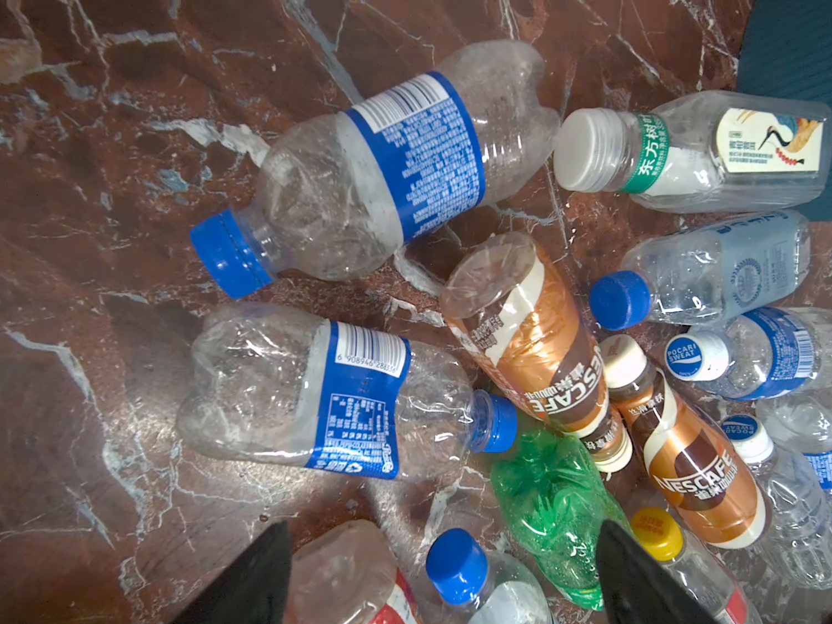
Q: Sliding the green bottle located at x=557, y=503 straight sideways out of the frame, which way is the longer trip, right or left?
A: left
Q: Trimming one side off the image so that the blue-labelled bottle located at x=705, y=274 stays in, which side goes, the right or left?
A: left
Q: With x counting up from the image's left edge, would assigning the blue cap located at x=227, y=248's x to the blue-capped bottle located at x=375, y=172 by mistake give an x that is too small or too large?
A: too small
Q: Going sideways from the left border of the picture to the blue-capped bottle located at x=375, y=172, would the path cross the green bottle located at x=557, y=503's horizontal position?
A: no
Q: If the blue-labelled bottle located at x=705, y=274 were put where the blue cap located at x=227, y=248 is and the blue cap located at x=227, y=248 where the blue-labelled bottle located at x=705, y=274 is, would the blue cap located at x=227, y=248 be moving toward the camera?
A: no
Q: A stop to keep the blue cap located at x=227, y=248 from being dragged toward the gripper should go on which side of the blue cap located at x=227, y=248, right or left, in the camera's view?
A: right
